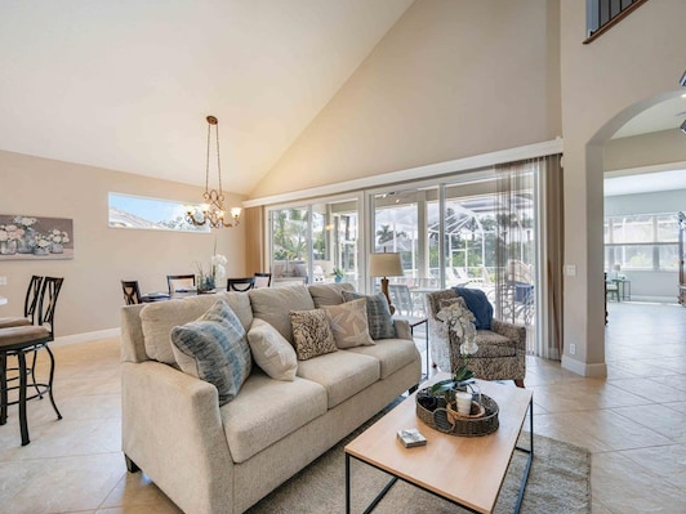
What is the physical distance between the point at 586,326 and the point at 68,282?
22.2 ft

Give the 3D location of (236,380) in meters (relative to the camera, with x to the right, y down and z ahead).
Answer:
(-0.59, 0.68, 1.80)

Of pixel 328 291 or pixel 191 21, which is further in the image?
pixel 191 21

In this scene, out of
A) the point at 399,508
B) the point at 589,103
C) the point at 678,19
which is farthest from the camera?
the point at 589,103

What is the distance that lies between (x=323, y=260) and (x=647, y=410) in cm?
488

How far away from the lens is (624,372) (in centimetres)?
349

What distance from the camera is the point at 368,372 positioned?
2.32 m

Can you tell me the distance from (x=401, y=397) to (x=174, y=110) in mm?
4936

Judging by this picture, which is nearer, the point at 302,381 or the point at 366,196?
the point at 302,381

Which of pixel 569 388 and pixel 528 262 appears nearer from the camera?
pixel 569 388

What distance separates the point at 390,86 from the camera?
5.20 meters

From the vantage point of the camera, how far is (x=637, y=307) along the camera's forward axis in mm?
7853

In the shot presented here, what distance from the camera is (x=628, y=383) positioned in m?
3.22

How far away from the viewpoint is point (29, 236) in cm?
449

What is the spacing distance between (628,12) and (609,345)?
13.1ft

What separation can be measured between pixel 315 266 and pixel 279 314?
3.98 meters

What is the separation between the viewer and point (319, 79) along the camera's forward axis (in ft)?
17.8

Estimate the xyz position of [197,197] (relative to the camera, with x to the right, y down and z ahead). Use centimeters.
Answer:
(-292, -120, 656)

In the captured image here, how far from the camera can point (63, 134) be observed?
4485 millimetres

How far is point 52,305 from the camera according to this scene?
2.86 meters

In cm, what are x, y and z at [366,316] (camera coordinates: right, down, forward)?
(22, 53, 292)

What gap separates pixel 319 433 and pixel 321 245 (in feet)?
15.4

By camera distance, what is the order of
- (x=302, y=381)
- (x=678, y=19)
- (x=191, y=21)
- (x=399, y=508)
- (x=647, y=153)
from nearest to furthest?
(x=399, y=508)
(x=302, y=381)
(x=678, y=19)
(x=191, y=21)
(x=647, y=153)
